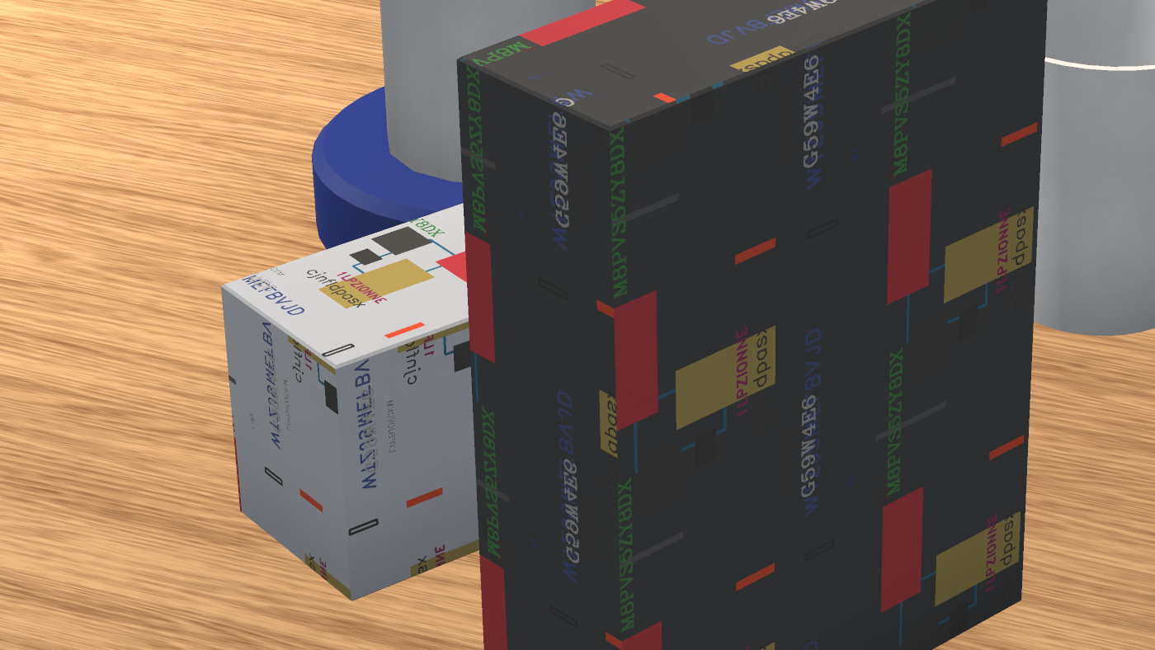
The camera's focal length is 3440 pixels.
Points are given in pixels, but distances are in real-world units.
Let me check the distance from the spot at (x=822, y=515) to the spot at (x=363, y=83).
46.4 centimeters.

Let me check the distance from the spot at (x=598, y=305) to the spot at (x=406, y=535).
19.3 centimeters.

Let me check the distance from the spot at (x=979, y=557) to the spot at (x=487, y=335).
18.1 centimeters.

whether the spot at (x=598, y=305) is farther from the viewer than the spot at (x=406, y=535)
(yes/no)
No.

